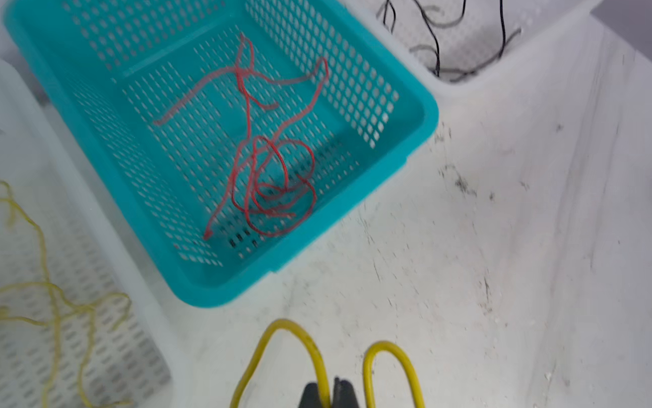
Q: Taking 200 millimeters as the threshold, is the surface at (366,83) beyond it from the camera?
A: yep
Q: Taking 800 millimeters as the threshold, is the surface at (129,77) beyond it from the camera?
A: nope
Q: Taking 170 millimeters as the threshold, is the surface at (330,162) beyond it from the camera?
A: yep
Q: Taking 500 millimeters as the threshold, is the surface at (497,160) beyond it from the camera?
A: nope
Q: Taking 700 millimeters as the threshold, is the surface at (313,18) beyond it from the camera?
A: nope
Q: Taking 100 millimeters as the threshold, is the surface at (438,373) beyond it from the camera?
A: yep
